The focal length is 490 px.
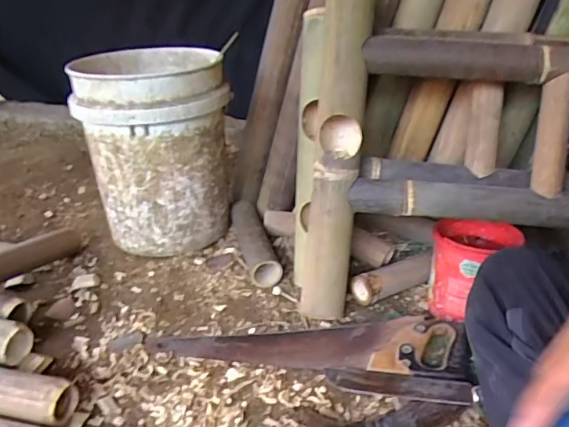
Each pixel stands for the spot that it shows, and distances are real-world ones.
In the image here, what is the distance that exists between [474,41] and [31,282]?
35.26 inches

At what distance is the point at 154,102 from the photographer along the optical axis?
0.848 m

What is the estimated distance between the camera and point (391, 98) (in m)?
0.954

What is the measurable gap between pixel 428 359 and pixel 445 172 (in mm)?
319

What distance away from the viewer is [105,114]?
0.848 metres

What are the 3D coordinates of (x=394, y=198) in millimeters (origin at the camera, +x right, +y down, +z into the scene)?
(178, -25, 792)

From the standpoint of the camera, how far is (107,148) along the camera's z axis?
2.927ft

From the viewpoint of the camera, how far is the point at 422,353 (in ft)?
2.436

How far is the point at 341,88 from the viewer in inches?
27.49

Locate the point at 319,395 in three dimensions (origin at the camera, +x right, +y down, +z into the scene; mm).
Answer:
(50, 261, 703)

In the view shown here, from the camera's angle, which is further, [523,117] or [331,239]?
[523,117]

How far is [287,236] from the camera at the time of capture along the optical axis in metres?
1.063

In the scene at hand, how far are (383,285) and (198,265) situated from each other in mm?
367

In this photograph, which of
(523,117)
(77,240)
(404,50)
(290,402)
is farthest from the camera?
(77,240)

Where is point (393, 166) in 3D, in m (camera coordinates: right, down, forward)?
(0.190, -0.082, 0.851)

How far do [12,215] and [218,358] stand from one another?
0.728 metres

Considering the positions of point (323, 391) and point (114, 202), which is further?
point (114, 202)

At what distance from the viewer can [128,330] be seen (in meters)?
0.813

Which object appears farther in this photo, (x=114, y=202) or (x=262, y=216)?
(x=262, y=216)

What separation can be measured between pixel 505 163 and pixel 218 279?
23.83 inches

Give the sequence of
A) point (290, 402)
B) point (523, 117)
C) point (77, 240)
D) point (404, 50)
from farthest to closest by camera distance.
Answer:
point (77, 240) → point (523, 117) → point (404, 50) → point (290, 402)

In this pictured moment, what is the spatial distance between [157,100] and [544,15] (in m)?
0.691

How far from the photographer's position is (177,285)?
92.6 centimetres
